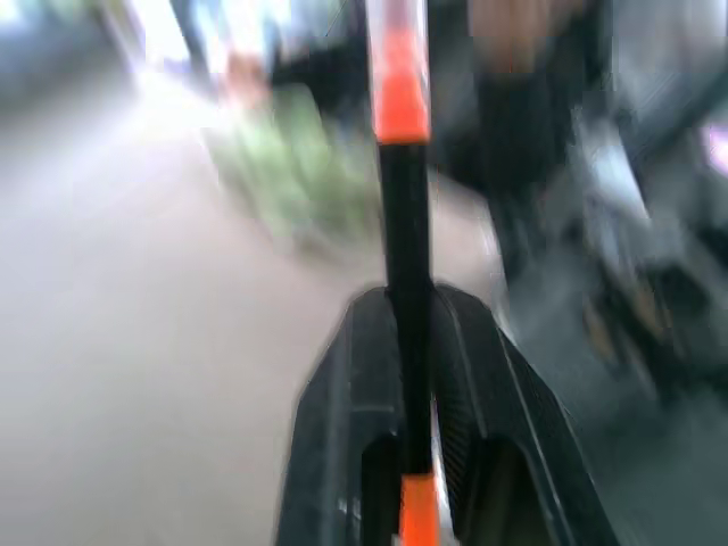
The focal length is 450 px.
please estimate depth for the surface at x=498, y=366
[A] 0.07 m [B] 0.03 m
A

please estimate depth for the surface at x=286, y=135
[A] 0.43 m [B] 0.28 m [C] 0.12 m [D] 0.18 m
A

please estimate depth for the surface at x=232, y=208
[A] 0.85 m [B] 0.42 m [C] 0.21 m [D] 0.10 m
B

please estimate depth for the surface at x=408, y=57
[A] 0.32 m [B] 0.08 m [C] 0.16 m [D] 0.04 m
B

please estimate depth for the surface at x=385, y=173
[A] 0.05 m [B] 0.02 m [C] 0.03 m [D] 0.08 m
D

